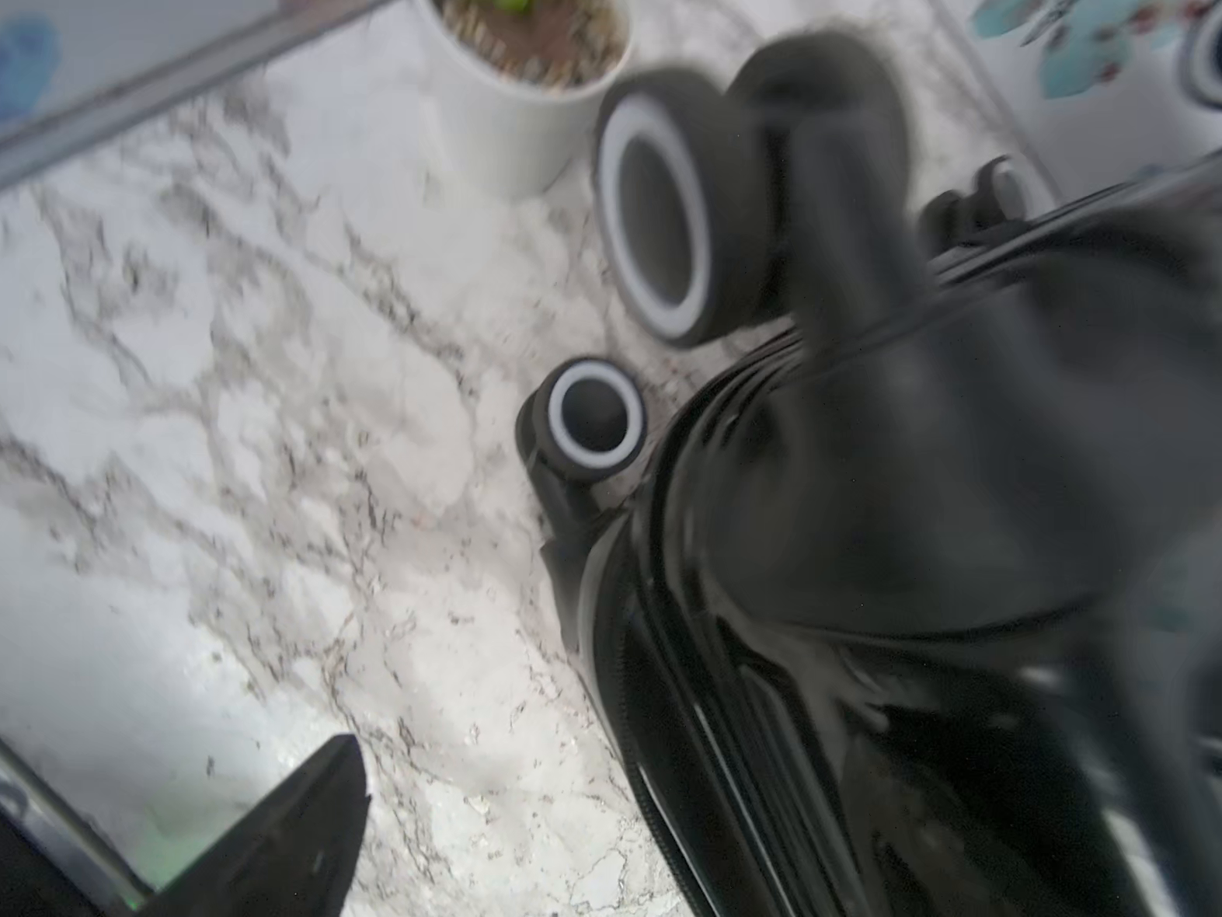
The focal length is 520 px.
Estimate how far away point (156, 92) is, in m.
0.24
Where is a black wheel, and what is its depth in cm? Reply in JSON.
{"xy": [588, 420], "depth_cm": 22.2}
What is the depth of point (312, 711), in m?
0.23
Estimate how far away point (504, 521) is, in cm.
26.4
